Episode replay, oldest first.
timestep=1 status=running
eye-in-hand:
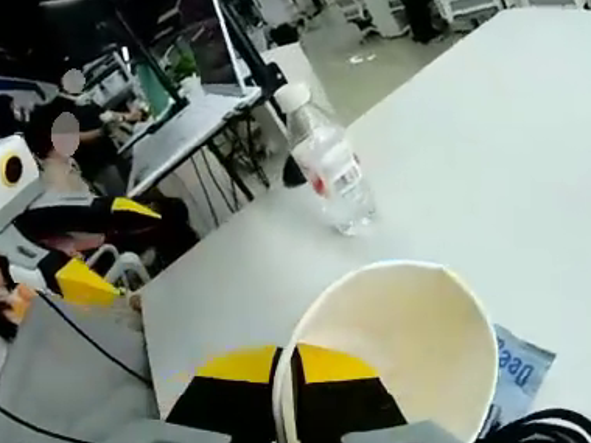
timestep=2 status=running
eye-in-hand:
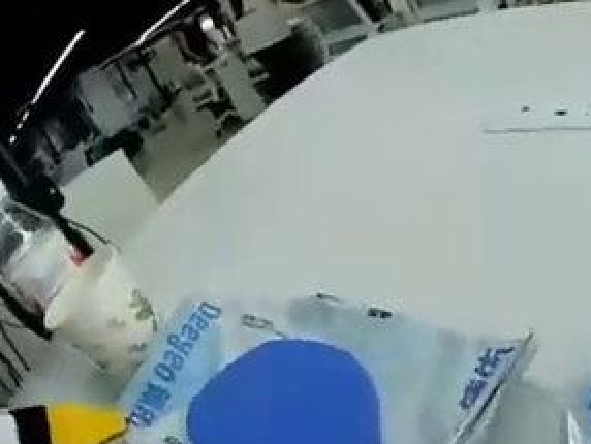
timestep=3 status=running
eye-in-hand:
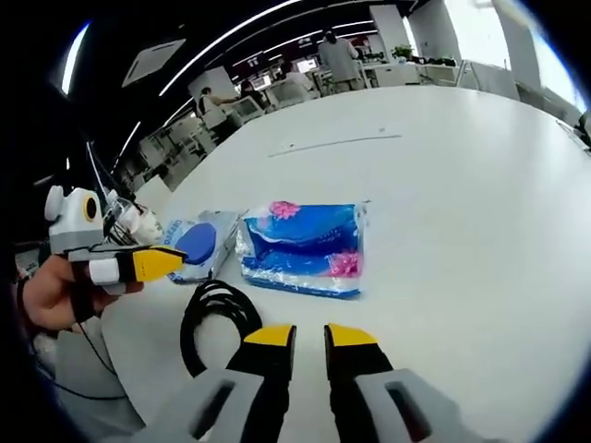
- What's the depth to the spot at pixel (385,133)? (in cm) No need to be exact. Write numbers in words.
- Thirty-two centimetres.
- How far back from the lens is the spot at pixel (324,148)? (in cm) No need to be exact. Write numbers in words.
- Thirty-five centimetres.
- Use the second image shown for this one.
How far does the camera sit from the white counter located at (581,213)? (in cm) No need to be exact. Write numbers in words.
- Twenty centimetres.
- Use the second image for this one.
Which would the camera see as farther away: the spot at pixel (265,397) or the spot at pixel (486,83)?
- The spot at pixel (486,83).
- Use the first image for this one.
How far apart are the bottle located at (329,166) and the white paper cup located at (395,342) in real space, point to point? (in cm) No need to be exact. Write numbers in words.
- Twenty-one centimetres.
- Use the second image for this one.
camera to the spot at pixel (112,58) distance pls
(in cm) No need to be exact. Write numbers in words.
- Four hundred sixty-seven centimetres.
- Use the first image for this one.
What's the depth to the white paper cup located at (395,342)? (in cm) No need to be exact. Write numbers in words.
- Twelve centimetres.
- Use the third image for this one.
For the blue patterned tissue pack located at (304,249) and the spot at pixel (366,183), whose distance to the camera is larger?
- The spot at pixel (366,183).
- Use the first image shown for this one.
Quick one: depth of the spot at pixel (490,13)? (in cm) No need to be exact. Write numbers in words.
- One hundred ninety-three centimetres.
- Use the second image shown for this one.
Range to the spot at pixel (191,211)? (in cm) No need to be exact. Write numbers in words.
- Fifty-one centimetres.
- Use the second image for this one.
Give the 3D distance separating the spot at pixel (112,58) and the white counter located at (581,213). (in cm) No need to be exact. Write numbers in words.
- Five hundred forty-five centimetres.
